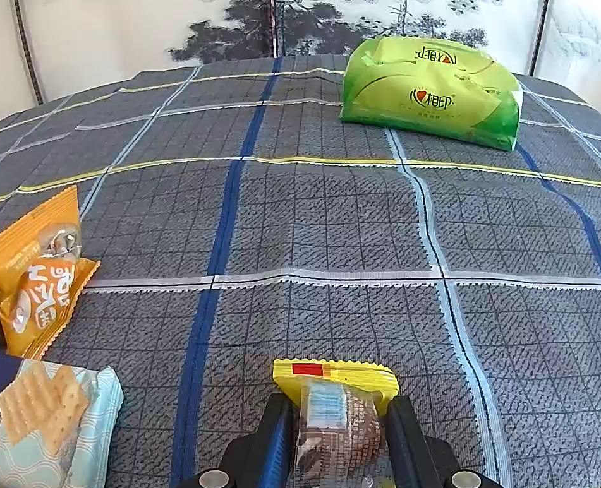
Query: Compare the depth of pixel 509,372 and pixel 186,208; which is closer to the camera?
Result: Pixel 509,372
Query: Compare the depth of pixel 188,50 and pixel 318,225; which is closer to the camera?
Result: Pixel 318,225
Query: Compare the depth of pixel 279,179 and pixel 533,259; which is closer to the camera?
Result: Pixel 533,259
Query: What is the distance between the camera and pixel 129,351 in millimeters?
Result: Approximately 145mm
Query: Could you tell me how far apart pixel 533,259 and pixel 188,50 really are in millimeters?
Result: Approximately 629mm
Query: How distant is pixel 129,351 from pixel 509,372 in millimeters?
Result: Approximately 153mm
